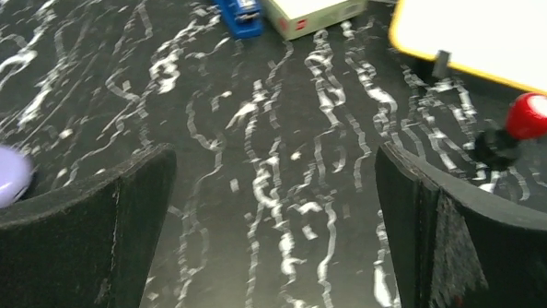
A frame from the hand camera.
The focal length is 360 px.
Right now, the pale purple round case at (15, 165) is 0.21 m from the gripper tips.
